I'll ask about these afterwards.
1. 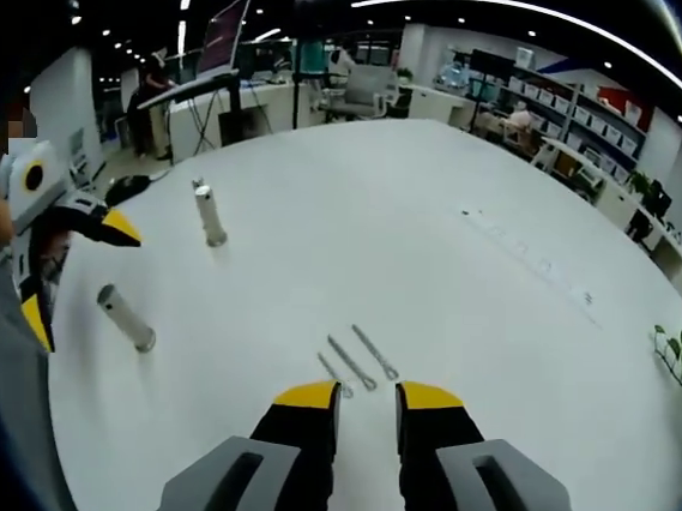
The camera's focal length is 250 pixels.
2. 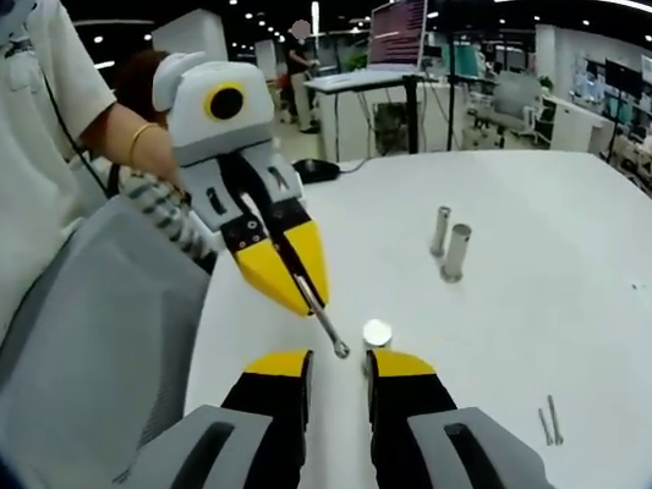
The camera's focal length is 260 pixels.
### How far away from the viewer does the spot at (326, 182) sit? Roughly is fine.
The spot at (326, 182) is at a depth of 471mm.

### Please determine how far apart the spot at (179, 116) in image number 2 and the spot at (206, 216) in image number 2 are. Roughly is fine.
A straight line from the spot at (179, 116) in image number 2 to the spot at (206, 216) in image number 2 would be 67mm long.

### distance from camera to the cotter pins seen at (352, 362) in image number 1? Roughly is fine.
The distance from the camera to the cotter pins seen at (352, 362) in image number 1 is 169mm.

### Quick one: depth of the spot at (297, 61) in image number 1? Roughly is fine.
The z-distance from the camera to the spot at (297, 61) in image number 1 is 1407mm.

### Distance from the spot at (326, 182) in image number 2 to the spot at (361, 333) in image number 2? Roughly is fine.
Taking depth into account, the spot at (361, 333) in image number 2 and the spot at (326, 182) in image number 2 are 313mm apart.

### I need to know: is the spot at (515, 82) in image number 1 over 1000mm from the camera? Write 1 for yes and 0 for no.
1

